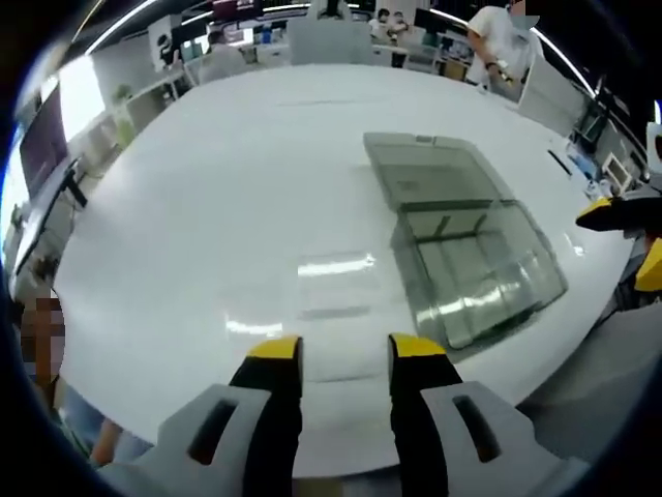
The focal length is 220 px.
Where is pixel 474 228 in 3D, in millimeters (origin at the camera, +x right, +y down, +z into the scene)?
(144, -13, 205)

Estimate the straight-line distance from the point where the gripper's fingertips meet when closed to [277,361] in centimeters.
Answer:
5.1

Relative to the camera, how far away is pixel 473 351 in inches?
5.61

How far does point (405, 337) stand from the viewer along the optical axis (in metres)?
0.10

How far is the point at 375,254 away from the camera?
0.20 metres

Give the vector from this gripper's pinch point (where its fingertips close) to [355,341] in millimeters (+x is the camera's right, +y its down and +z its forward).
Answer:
(14, 24, 27)

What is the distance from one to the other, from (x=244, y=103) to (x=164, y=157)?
25.0cm

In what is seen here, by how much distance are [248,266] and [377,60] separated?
2899 millimetres

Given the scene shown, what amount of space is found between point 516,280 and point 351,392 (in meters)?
0.20

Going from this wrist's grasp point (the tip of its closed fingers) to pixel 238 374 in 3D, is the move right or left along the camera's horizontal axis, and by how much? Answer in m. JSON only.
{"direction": "left", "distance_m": 0.037}

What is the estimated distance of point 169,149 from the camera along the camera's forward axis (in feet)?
1.05

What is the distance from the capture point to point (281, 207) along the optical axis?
22.6cm

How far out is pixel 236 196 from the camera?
0.24 meters

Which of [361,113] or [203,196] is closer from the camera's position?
[203,196]

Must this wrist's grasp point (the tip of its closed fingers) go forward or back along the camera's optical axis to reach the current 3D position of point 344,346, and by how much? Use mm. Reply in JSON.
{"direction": "forward", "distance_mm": 25}

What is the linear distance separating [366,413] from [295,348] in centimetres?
8.7

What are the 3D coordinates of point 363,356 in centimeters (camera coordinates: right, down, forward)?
(1.7, 8.5, 14.5)

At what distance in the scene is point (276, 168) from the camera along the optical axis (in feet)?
0.87

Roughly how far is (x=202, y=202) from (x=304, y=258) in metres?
0.16

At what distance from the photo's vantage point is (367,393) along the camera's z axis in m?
0.13

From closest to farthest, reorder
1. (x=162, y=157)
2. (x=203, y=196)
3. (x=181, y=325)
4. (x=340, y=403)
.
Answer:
(x=340, y=403) → (x=181, y=325) → (x=203, y=196) → (x=162, y=157)

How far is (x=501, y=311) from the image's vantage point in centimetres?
16.1

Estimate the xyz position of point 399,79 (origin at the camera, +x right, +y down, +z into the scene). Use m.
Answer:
(0.219, -0.597, 0.632)

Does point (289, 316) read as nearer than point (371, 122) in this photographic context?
Yes

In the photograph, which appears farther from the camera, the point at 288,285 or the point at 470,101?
the point at 470,101

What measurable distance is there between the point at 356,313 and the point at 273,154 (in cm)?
24.0

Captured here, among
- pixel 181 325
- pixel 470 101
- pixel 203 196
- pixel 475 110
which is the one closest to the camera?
pixel 181 325
